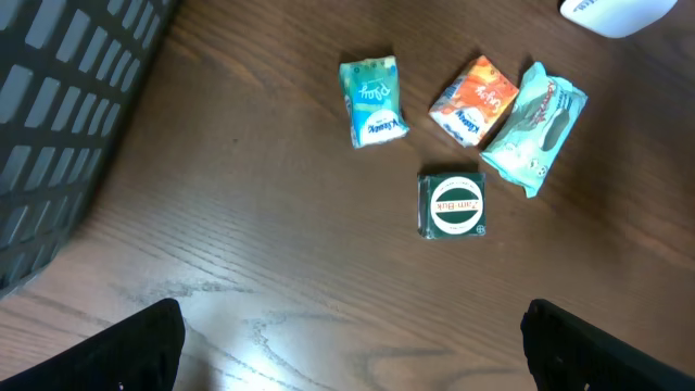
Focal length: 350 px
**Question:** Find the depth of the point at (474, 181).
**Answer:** 14 in

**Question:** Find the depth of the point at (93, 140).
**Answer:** 10 in

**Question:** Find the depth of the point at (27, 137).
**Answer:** 7 in

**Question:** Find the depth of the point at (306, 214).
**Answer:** 13 in

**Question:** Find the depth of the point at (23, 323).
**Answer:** 12 in

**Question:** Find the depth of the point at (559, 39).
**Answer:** 15 in

